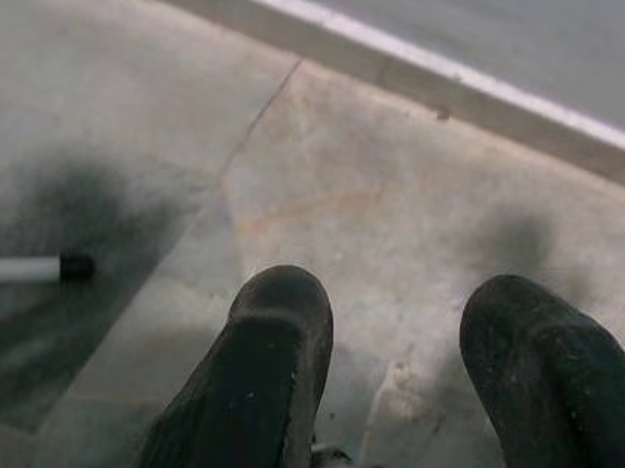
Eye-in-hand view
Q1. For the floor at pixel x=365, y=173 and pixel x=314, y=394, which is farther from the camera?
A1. The floor at pixel x=365, y=173

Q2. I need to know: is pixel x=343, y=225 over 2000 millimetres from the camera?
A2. No

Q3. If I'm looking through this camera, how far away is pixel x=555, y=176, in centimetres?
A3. About 69.6 centimetres

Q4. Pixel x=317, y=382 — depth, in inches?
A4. About 3.3 inches

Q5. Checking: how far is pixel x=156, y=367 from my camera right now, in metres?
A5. About 0.644 metres

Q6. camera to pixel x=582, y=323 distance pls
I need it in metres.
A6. About 0.076 metres

